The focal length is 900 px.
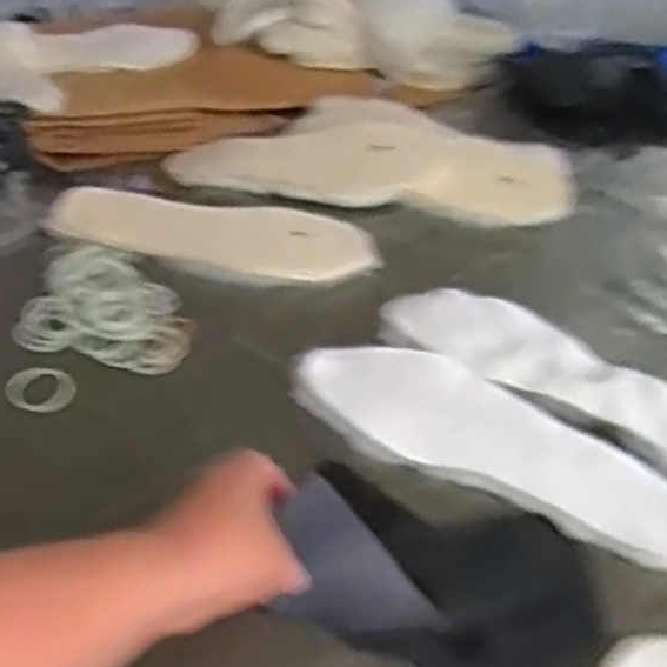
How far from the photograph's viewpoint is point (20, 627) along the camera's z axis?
0.380m

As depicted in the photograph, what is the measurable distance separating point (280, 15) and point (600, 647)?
2.660 ft

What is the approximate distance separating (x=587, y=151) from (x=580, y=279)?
238 millimetres

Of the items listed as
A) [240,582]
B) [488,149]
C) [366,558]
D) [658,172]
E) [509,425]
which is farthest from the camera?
[658,172]

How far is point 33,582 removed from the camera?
389mm

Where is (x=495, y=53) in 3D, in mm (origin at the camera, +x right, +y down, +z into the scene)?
(201, -351, 1130)

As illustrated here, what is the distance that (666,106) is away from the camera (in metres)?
1.019

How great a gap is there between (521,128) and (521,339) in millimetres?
378

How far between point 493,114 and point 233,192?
0.352 meters

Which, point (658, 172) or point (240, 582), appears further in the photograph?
point (658, 172)

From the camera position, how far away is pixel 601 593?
57.4cm

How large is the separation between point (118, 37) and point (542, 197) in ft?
1.823

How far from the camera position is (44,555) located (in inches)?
15.82

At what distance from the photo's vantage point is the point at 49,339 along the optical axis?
0.686 metres

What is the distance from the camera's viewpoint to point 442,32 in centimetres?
105.3

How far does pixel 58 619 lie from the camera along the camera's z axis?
1.290ft

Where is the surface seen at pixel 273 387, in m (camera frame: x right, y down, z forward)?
(-0.047, 0.040, 0.698)

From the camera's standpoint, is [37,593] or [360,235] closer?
[37,593]

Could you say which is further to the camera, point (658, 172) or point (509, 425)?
point (658, 172)

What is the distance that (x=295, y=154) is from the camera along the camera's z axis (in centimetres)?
88.7

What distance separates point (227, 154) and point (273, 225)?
12.4 centimetres

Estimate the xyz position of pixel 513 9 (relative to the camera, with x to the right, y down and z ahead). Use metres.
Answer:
(0.248, -0.450, 1.254)

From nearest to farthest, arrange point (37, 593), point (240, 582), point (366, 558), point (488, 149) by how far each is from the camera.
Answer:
point (37, 593) < point (240, 582) < point (366, 558) < point (488, 149)
